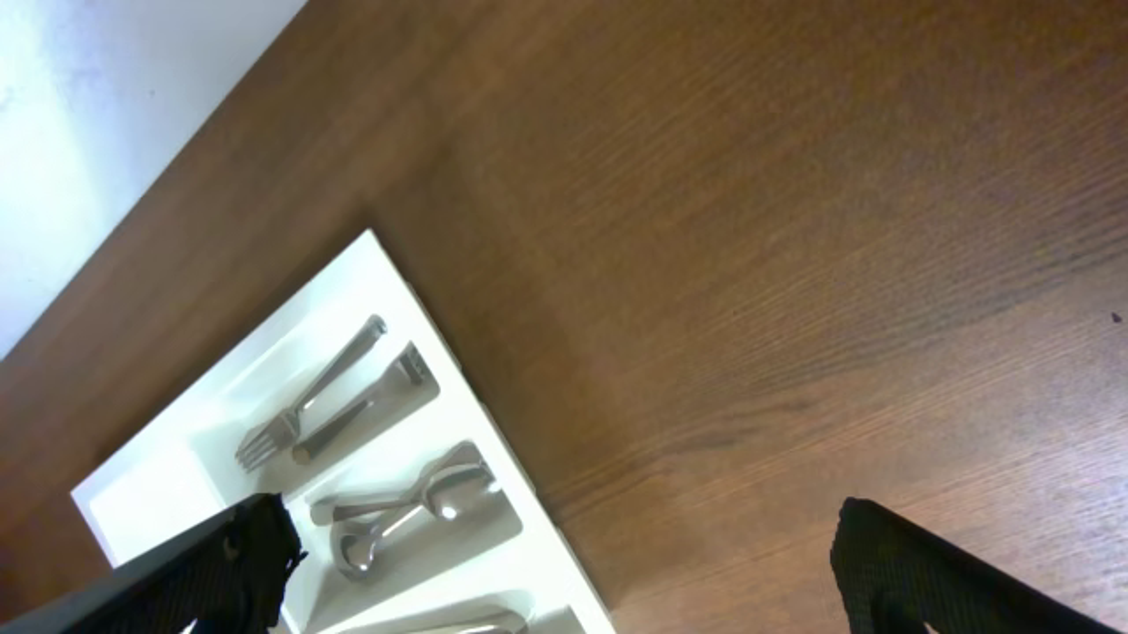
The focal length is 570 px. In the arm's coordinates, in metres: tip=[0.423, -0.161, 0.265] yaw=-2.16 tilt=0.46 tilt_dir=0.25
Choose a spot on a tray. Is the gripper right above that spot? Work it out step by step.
Tray: pixel (416, 381)
Going straight down, the gripper lands at: (714, 319)
Offset right in the picture ~ -0.205 m
Offset up in the picture ~ -0.054 m
Picture right, in the arm's axes = (cos(yaw), sin(yaw)) = (cos(-2.16), sin(-2.16)) = (-0.556, -0.831)
Picture up, in the arm's axes = (-sin(yaw), cos(yaw)) = (0.831, -0.556)
Move = offset right * picture right + offset up * picture up = -0.205 * (-0.556, -0.831) + (-0.054) * (0.831, -0.556) = (0.069, 0.200) m
New position = tip + move = (0.423, -0.161) + (0.069, 0.200) = (0.492, 0.039) m
Distance to move = sqrt(0.069**2 + 0.200**2) = 0.212 m
Lined up (within 0.02 m)? 0.212 >= 0.02, so no
